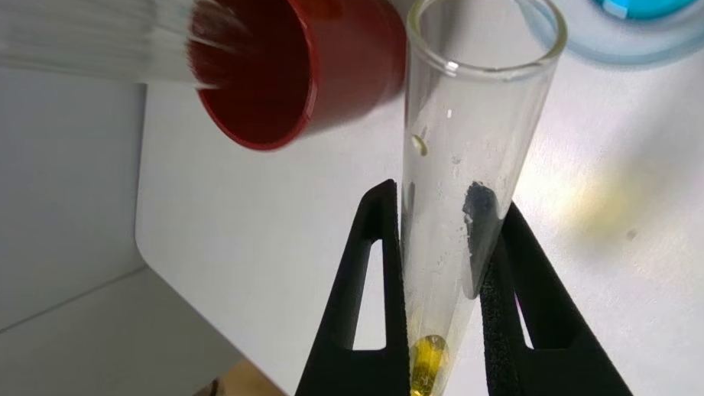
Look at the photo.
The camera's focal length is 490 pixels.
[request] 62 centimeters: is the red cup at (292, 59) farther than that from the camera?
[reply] no
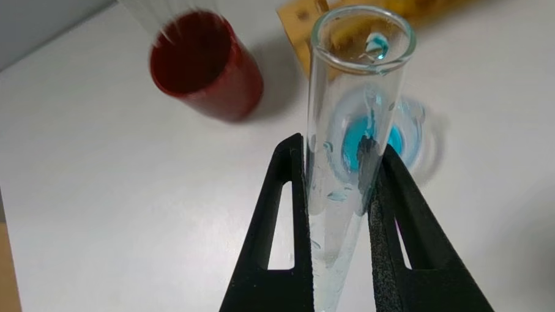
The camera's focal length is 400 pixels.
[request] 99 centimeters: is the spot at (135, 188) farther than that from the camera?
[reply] no
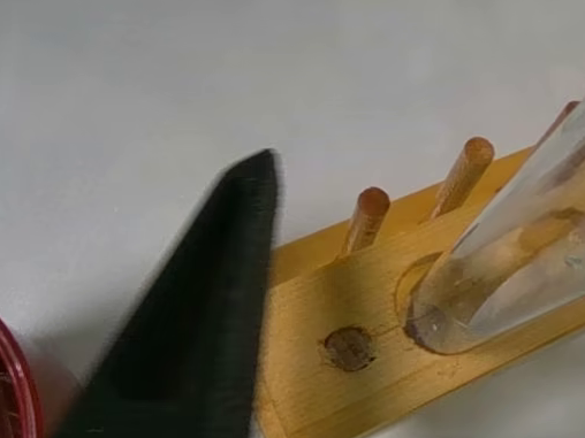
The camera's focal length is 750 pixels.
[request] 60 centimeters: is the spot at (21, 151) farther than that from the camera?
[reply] no
